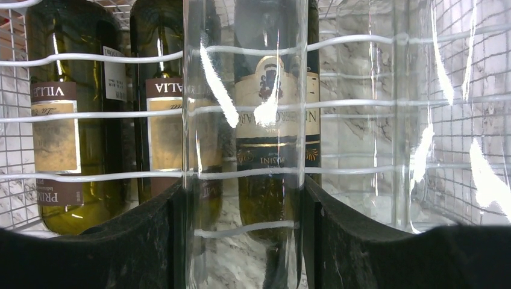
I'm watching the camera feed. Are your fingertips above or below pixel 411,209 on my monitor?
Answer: above
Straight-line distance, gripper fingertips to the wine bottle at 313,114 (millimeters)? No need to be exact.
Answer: 85
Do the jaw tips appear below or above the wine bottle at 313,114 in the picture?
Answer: below
